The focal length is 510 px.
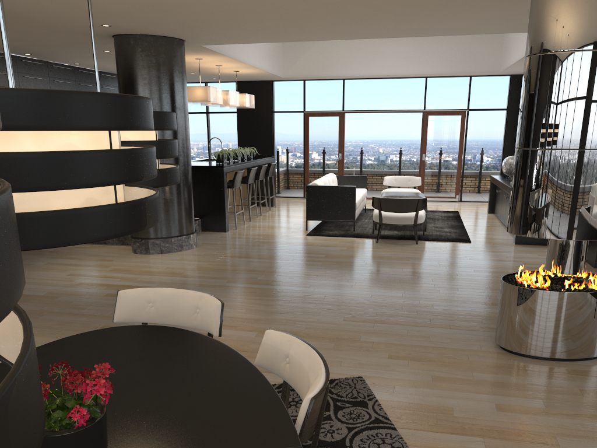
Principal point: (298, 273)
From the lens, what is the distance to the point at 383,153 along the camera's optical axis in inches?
543

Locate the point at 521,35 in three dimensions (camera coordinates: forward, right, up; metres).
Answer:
(8.56, 3.71, 3.96)

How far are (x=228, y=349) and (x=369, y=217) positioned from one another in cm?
790

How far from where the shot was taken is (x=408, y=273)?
6002 millimetres

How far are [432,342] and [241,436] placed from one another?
2.85 meters

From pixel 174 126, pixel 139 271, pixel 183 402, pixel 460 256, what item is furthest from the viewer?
pixel 460 256

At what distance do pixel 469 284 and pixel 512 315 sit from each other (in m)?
1.82

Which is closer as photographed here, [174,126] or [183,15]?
[174,126]

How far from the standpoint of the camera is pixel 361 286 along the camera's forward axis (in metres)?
5.49

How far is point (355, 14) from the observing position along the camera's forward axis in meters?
5.20

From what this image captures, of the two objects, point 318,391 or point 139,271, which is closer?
point 318,391

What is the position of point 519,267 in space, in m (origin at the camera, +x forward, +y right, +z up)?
(3.81, 1.63, 0.04)

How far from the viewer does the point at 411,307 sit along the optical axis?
191 inches

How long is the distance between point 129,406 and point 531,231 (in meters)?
2.95

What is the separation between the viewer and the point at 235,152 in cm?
952

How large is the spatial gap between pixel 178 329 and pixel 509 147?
35.6ft

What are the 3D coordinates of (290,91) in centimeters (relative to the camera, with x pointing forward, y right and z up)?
(1211, -20, 428)

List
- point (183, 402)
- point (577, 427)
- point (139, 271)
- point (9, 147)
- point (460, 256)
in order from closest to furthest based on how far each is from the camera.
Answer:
1. point (9, 147)
2. point (183, 402)
3. point (577, 427)
4. point (139, 271)
5. point (460, 256)

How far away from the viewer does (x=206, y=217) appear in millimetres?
8436

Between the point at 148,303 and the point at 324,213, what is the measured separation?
5923 mm

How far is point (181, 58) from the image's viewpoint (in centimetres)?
662

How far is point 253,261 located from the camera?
6.59 metres
